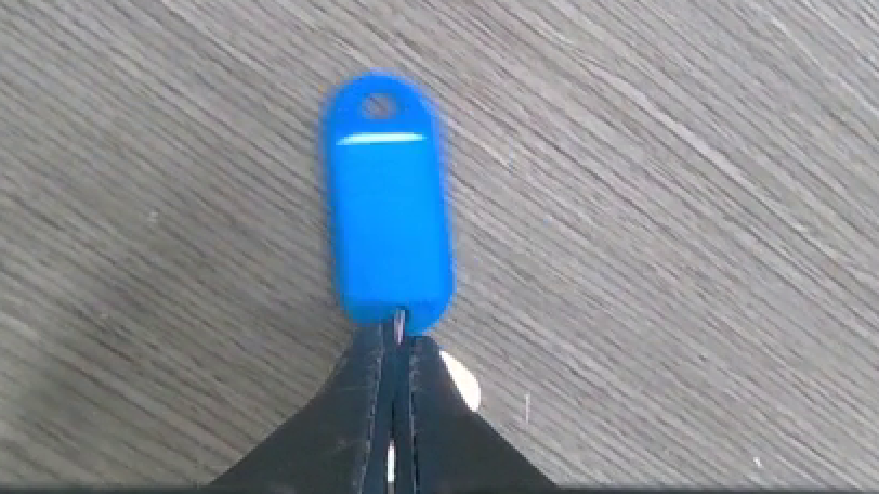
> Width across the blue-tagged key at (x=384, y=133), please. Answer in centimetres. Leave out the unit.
2.1
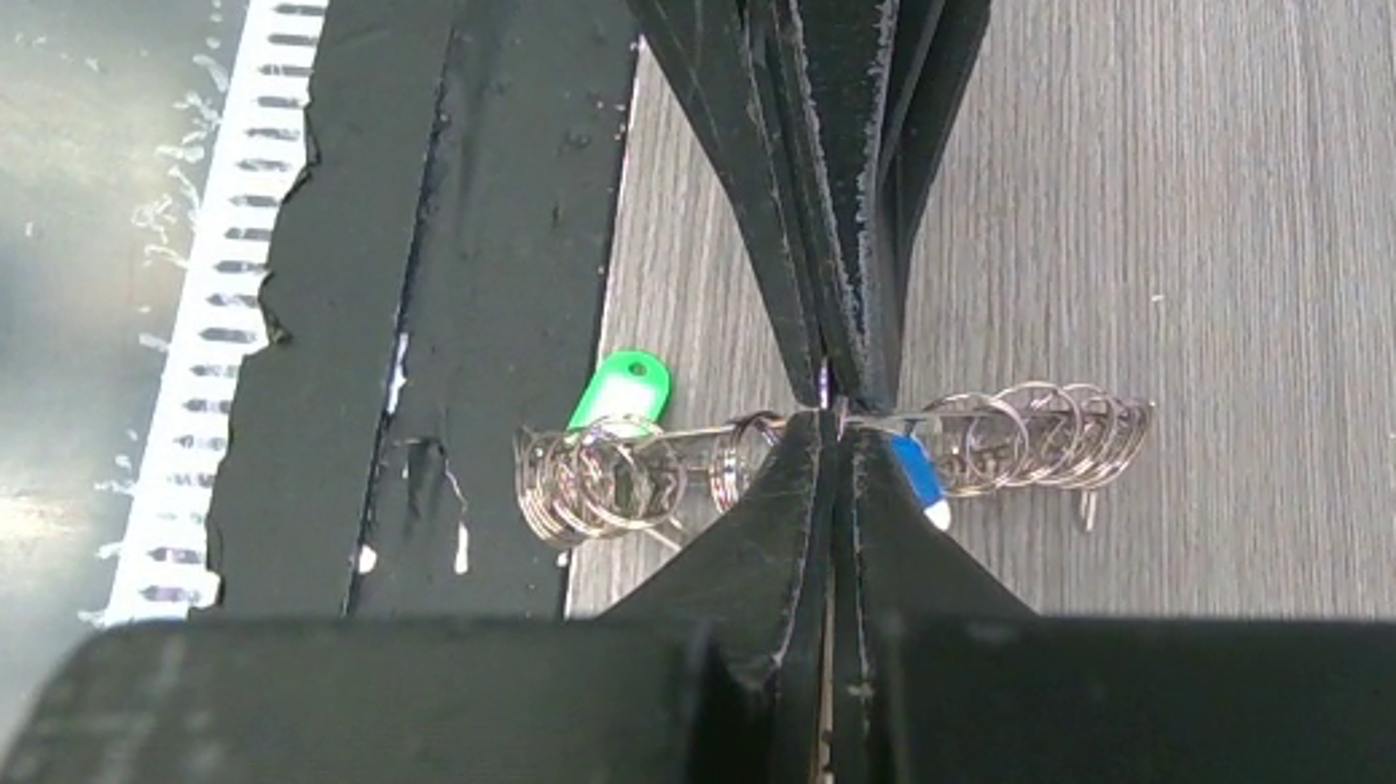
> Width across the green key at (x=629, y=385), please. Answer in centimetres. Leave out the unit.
2.5
